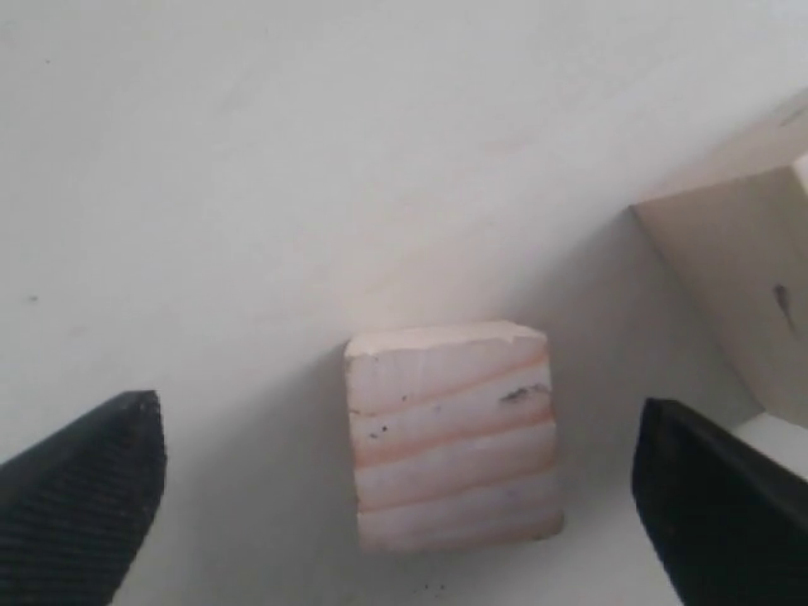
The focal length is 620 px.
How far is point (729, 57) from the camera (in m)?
0.202
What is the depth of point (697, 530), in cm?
9.9
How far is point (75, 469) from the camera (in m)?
0.089
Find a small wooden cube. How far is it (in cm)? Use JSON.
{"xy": [452, 423], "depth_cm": 15.0}
